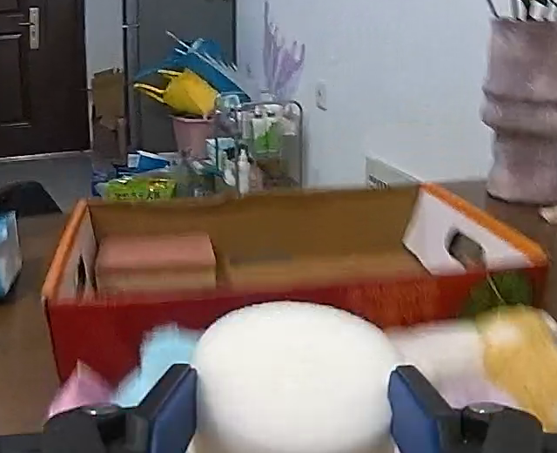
Operator: What's the spatial distance between pixel (257, 34) and pixel (419, 266)? Report lengths in cm. A rough figure will do.
Robot: 241 centimetres
Operator: I'd like the distance from the camera to pixel (179, 125). Report lengths in cm. A rough figure will do.
Robot: The depth is 296 centimetres.
Operator: Is pixel (386, 232) more in the foreground than pixel (77, 167)?
Robot: Yes.
Operator: Assess if pixel (257, 34) is at a larger distance from the camera than pixel (419, 266).
Robot: Yes.
Operator: Which is further off, pixel (111, 66) or pixel (447, 203)?
Robot: Pixel (111, 66) is the farther one.
Operator: If you stretched a string from pixel (111, 66) straight to pixel (179, 125), how long would it be? Report lengths in cm. A rough figure will do.
Robot: My estimate is 205 centimetres.
